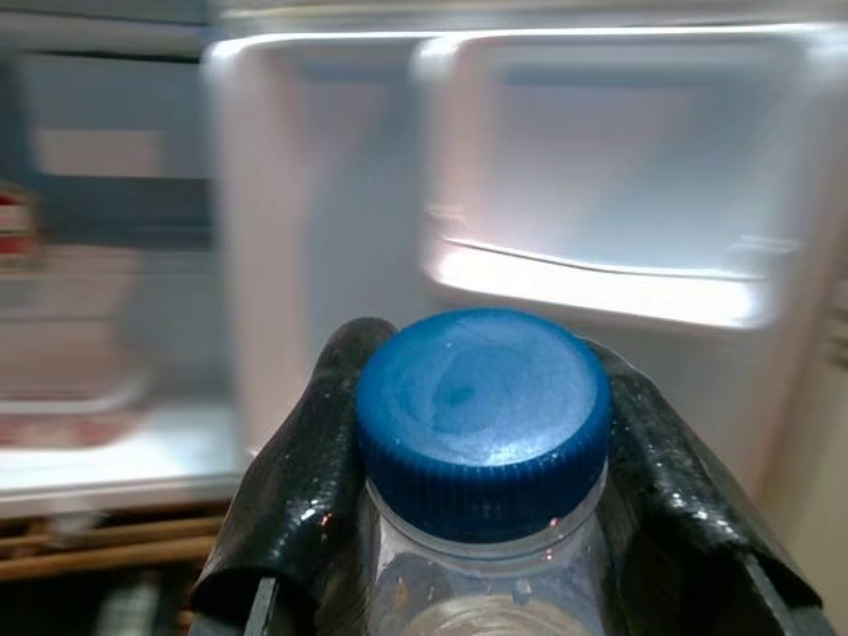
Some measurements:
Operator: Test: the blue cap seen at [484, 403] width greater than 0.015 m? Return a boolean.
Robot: True
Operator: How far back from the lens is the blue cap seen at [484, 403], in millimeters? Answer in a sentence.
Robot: The blue cap seen at [484, 403] is at a depth of 62 mm.
